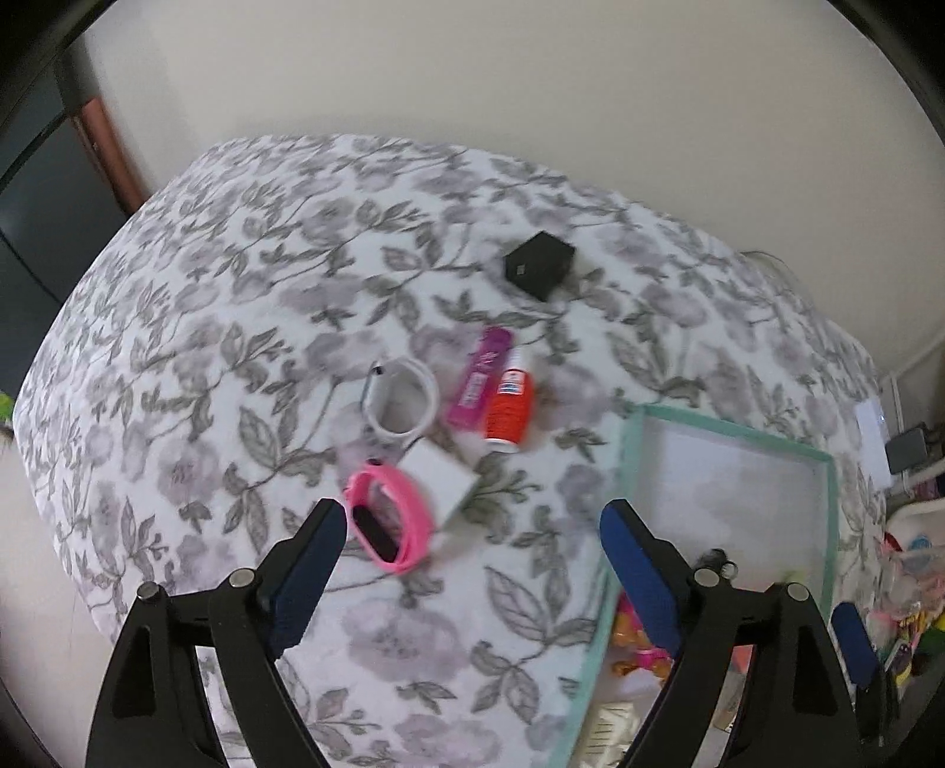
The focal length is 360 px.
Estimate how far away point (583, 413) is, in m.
0.26
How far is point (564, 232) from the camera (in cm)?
32.9
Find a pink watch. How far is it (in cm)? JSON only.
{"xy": [395, 558], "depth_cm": 20.3}
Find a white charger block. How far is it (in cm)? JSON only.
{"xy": [444, 481], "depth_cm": 20.8}
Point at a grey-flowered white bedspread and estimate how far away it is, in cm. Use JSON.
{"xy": [188, 403], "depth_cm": 25.0}
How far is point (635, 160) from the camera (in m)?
0.34
